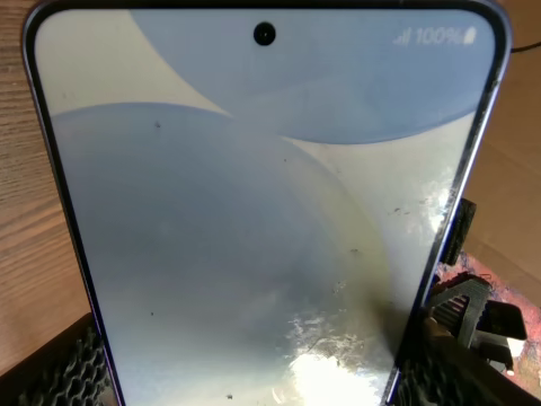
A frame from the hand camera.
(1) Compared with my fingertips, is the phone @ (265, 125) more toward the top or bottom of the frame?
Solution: top
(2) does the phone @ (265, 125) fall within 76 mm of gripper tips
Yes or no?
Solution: yes
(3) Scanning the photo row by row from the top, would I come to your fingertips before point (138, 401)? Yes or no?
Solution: yes
